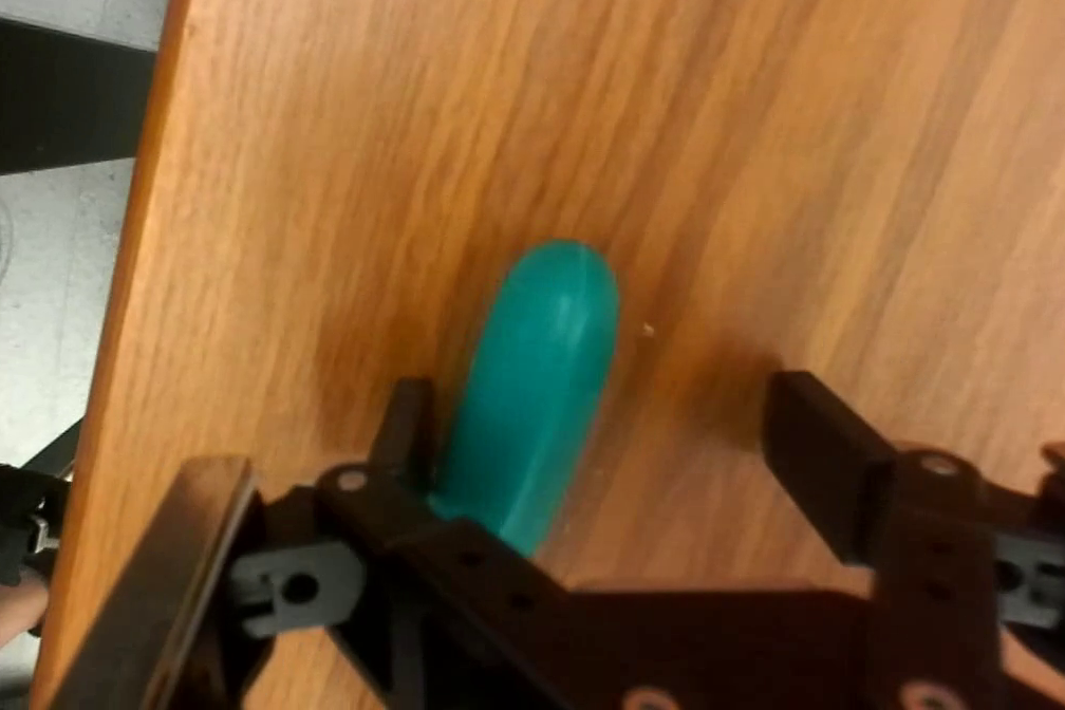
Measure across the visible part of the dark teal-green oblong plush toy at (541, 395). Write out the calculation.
Physical span ~ 2.6 cm
Endpoints: (468, 371), (595, 414)
Span in pixels = sqrt((595 - 468)**2 + (414 - 371)**2) = 134 px
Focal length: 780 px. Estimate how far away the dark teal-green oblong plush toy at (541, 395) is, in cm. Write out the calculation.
Depth = focal length * physical span / span in pixels = 780 * 2.6 / 134 = 15.1 cm
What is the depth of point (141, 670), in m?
0.081
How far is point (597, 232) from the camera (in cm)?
15.6
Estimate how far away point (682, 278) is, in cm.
15.9
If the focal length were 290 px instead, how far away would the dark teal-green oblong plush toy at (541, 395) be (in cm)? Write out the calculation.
Depth = focal length * physical span / span in pixels = 290 * 2.6 / 134 = 5.6 cm
